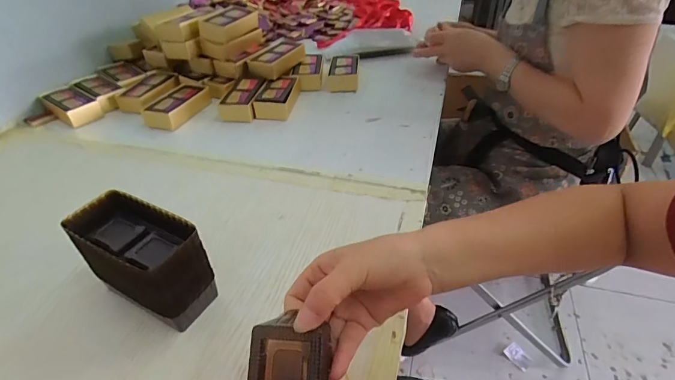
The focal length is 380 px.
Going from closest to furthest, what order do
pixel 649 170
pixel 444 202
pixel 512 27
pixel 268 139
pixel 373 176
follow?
pixel 373 176 → pixel 268 139 → pixel 512 27 → pixel 444 202 → pixel 649 170

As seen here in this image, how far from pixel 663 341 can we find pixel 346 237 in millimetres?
1147

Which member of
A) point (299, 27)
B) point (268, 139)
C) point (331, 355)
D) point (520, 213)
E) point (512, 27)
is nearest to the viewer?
point (331, 355)

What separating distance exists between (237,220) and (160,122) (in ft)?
0.923

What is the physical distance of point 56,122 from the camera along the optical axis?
663 millimetres

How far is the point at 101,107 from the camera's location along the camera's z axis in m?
0.668

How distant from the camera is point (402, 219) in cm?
43.8

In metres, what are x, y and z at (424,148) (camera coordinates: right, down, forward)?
(0.130, -0.061, 0.568)

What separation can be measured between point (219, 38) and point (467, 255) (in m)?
0.589

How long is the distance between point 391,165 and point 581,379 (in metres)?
0.906

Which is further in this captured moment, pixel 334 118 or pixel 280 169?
pixel 334 118

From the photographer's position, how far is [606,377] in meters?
1.003

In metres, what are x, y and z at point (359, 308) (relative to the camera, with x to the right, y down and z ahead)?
(0.016, 0.088, 0.282)

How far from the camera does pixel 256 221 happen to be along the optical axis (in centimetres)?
45.3

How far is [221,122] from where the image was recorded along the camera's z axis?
63.4 cm

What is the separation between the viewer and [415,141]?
58.1cm

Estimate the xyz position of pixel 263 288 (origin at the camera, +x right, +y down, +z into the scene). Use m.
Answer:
(-0.074, 0.098, 0.378)

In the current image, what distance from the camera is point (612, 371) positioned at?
101.3cm

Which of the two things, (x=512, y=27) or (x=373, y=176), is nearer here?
(x=373, y=176)

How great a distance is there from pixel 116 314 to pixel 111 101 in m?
0.471

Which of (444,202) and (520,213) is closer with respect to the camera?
(520,213)

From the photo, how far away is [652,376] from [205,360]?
1.202 metres

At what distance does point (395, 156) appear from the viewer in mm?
549
